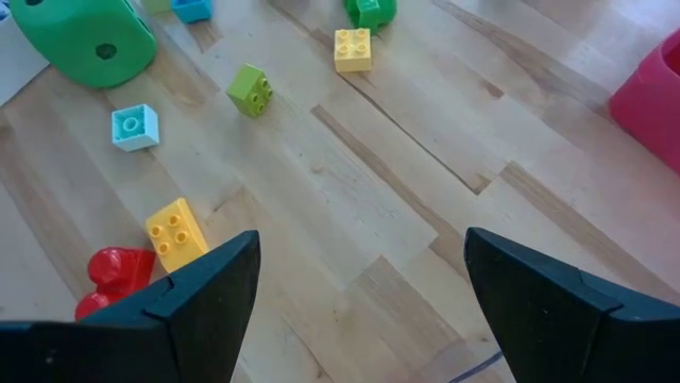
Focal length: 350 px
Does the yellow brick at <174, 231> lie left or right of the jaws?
left
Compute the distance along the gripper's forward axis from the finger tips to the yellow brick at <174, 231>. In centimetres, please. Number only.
14.8
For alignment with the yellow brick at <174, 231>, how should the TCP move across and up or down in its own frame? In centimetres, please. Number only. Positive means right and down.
(-14.1, 7.0)
